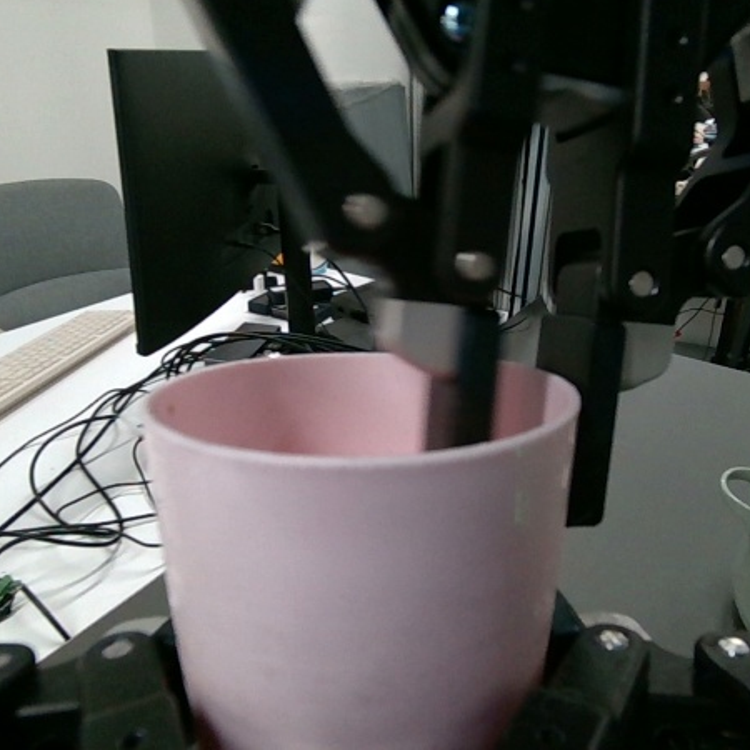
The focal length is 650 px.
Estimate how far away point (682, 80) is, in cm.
12.9
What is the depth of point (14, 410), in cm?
88.9
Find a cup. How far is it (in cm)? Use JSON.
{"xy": [364, 579], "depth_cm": 8.3}
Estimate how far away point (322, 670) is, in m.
0.086
